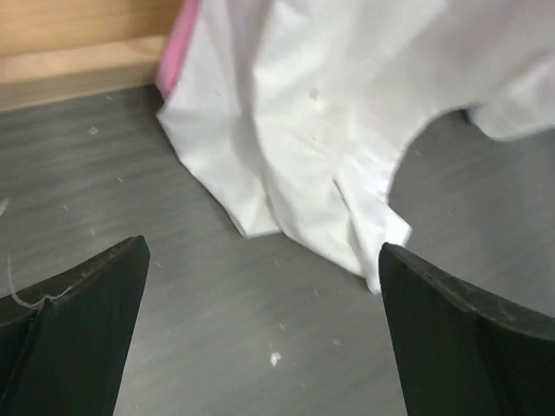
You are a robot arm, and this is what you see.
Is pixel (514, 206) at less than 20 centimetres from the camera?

No

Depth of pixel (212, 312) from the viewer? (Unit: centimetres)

33.9

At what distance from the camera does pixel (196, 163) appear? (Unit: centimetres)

32.9

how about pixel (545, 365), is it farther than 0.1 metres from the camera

No

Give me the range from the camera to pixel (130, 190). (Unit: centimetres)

31.4

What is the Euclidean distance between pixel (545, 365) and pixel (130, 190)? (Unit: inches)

11.6

